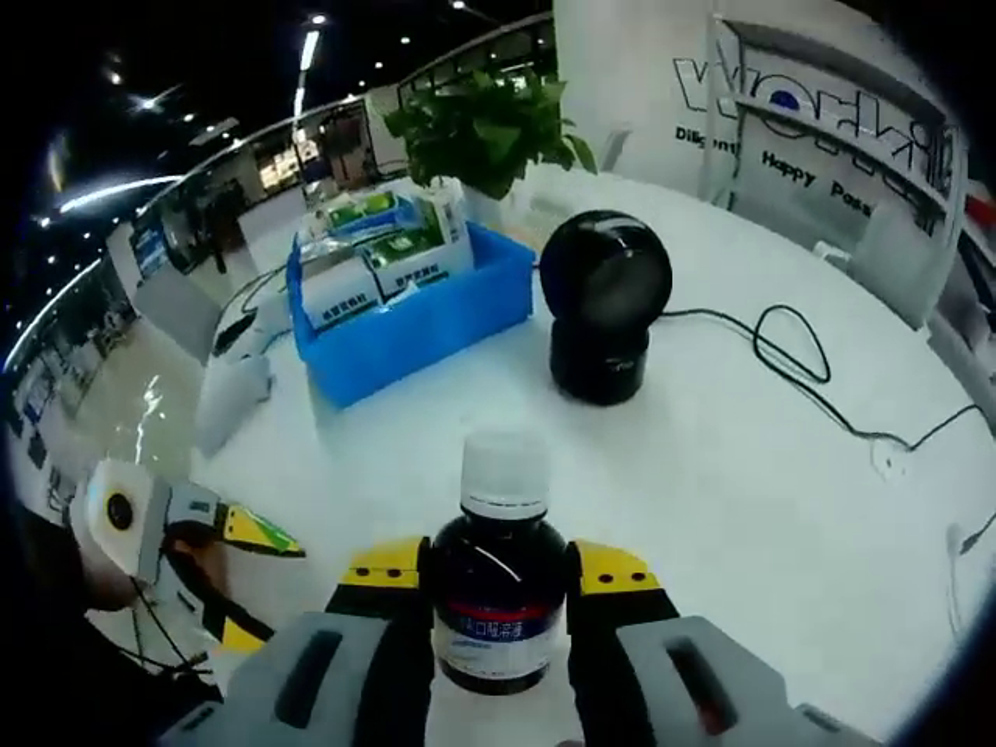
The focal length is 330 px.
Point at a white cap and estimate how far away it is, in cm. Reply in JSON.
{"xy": [506, 466], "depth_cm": 9.1}
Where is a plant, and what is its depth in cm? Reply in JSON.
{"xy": [478, 131], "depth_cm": 37.1}
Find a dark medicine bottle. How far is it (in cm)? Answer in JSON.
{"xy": [495, 576], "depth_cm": 8.3}
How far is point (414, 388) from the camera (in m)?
0.286
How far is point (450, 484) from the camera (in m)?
0.218
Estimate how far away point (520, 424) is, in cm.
25.0
